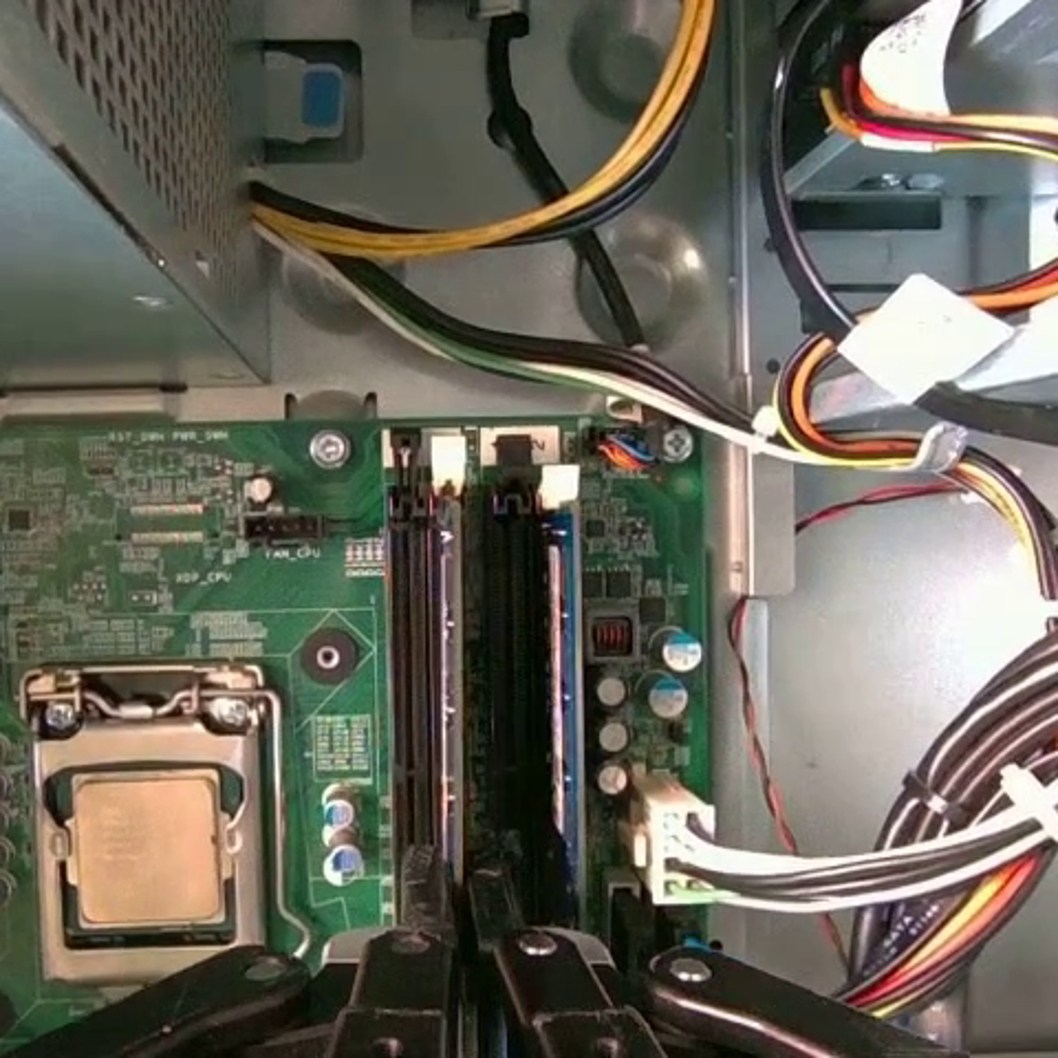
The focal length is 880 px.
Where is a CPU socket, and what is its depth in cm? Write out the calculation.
Location: (148, 783)
Edge pixels: (36, 824), (261, 824)
Apparent size = 261 - 36 = 225 px
Physical size ≈ 4.6 cm
Depth = focal length · physical size / apparent size = 880 · 4.6 / 225 = 18.0 cm
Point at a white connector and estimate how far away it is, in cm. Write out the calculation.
Location: (662, 814)
Edge pixels: (666, 776), (670, 903)
Apparent size = √((670 - 666)² + (903 - 776)²) = 127 px
Physical size ≈ 2.4 cm
Depth = focal length · physical size / apparent size = 880 · 2.4 / 127 = 16.6 cm
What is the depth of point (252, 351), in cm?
16.8
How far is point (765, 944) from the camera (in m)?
0.203
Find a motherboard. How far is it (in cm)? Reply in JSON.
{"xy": [84, 706], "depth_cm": 18.2}
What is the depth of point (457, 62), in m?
0.193
